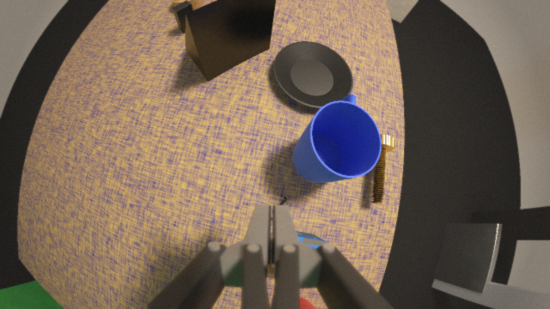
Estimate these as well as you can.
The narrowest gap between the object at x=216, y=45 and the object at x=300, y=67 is 0.026 metres.
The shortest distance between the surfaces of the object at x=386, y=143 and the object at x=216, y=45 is 0.234 metres.
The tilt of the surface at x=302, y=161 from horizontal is 88 deg.
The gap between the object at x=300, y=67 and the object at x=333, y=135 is 0.016 metres.
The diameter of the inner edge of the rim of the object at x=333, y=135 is 0.080 metres.
